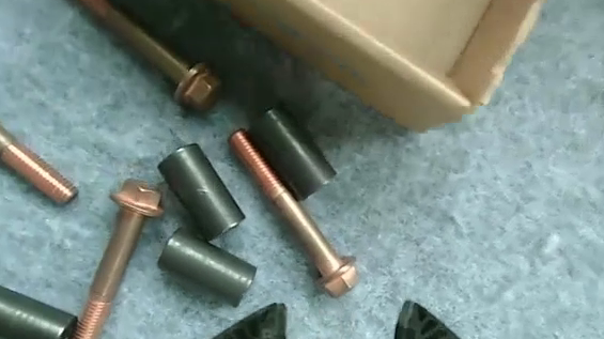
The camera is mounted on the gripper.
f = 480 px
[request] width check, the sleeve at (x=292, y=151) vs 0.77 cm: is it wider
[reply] Yep.
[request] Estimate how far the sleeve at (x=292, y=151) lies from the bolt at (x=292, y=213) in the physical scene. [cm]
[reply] Approximately 2.4 cm.
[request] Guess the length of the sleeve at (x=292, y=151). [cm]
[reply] Approximately 3.4 cm.
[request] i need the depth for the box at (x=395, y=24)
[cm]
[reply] Approximately 19.4 cm.
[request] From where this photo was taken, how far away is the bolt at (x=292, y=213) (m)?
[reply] Approximately 0.187 m.
